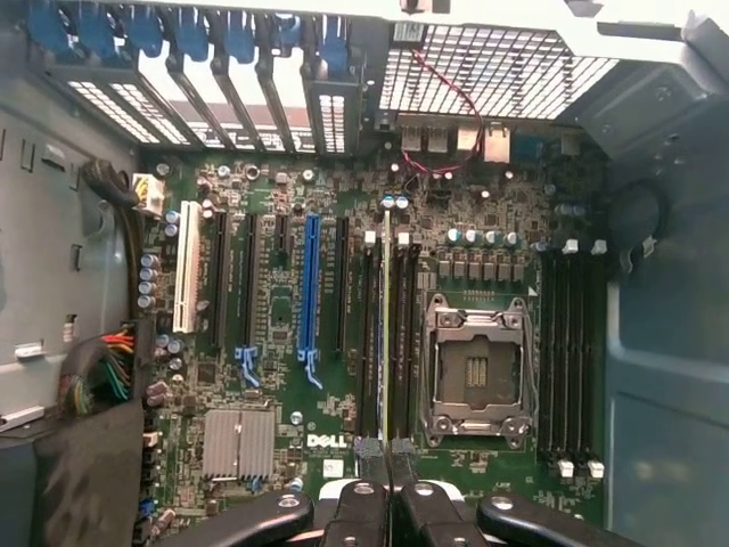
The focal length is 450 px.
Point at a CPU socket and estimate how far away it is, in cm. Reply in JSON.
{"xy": [478, 365], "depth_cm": 30.7}
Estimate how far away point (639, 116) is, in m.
0.230
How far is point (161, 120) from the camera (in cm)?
25.9
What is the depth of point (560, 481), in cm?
30.6
